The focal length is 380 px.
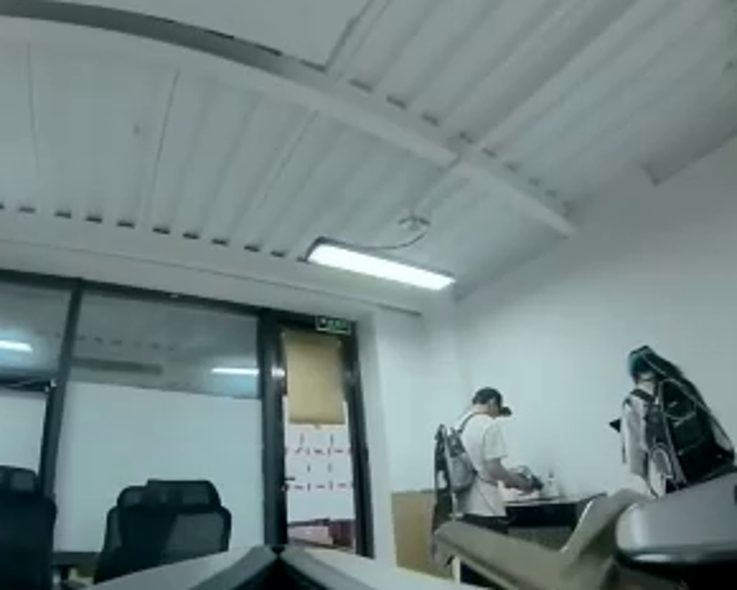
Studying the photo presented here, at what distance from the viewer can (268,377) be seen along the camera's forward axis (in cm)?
306.8

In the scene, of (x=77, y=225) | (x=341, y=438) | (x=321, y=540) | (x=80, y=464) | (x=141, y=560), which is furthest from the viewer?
(x=341, y=438)

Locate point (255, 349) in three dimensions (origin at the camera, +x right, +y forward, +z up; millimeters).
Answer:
(-957, 3147, -458)

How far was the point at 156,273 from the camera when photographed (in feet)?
8.68

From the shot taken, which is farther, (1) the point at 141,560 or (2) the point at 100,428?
(2) the point at 100,428

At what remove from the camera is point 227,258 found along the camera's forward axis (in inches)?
113.81

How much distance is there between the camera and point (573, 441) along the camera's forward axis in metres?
2.65

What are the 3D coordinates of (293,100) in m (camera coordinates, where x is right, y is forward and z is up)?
(-0.312, 1.708, 0.912)

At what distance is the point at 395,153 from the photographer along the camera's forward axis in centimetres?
237.6

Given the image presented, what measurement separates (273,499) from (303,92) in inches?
106.20

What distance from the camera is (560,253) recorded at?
313.4cm

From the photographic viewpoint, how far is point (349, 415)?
3370mm

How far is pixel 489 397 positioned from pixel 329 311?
1.63 metres

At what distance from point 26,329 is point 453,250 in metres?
3.44

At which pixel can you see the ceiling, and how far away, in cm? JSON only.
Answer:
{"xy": [227, 19], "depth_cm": 119.6}

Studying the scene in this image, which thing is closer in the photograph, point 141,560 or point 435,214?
point 141,560

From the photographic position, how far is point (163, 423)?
2.40 m

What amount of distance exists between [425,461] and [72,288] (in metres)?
3.29
